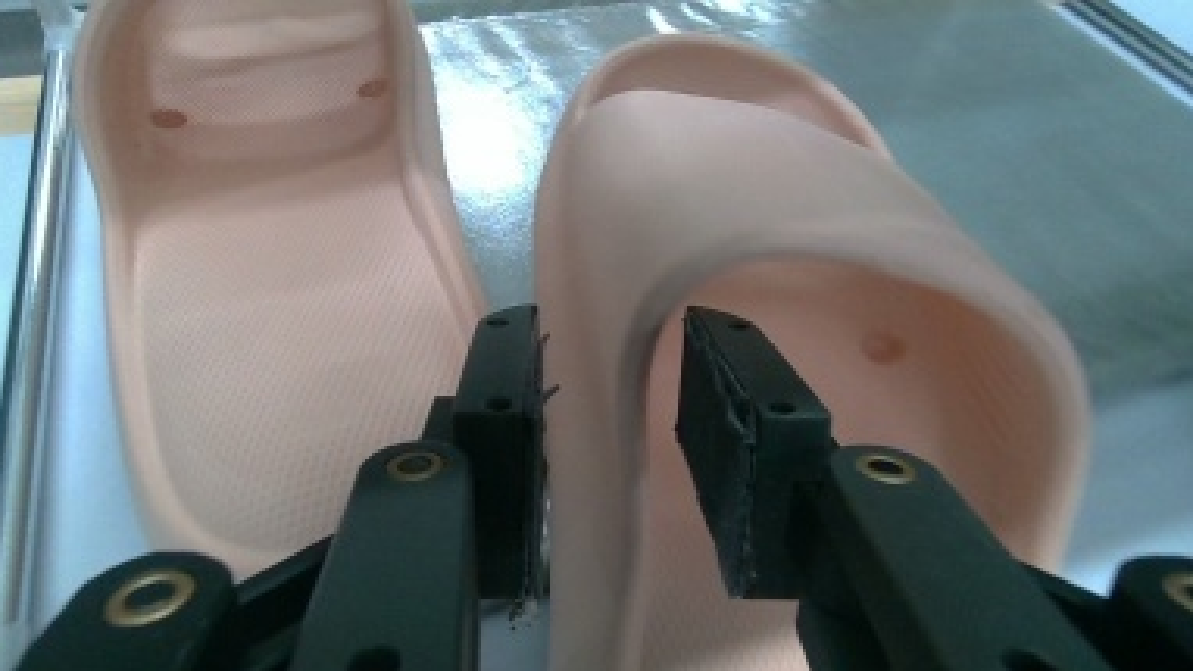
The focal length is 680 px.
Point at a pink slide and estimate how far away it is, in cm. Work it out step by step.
Position in the image: (298, 304)
Opposite edges: (109, 297), (461, 246)
Size in the image = sqrt((461 - 109)**2 + (297 - 246)**2) = 356 px
True size ~ 8.4 cm
Distance from the camera = focal length * true size / size in the image = 680 * 8.4 / 356 = 16.0 cm
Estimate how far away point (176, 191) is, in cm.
18.4
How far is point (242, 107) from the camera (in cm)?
20.7
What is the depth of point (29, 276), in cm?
19.5
